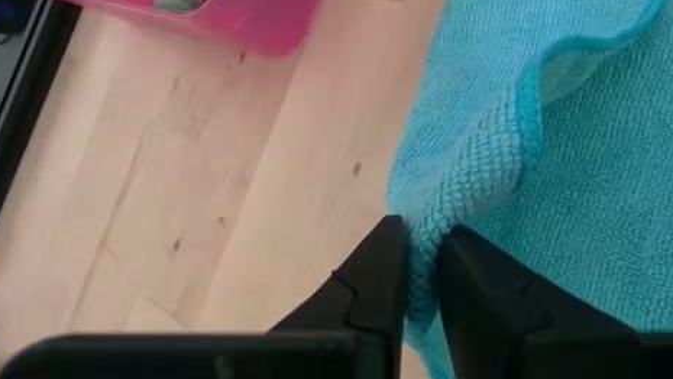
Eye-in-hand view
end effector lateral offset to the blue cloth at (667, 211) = 91mm right
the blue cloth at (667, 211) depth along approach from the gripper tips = 49mm
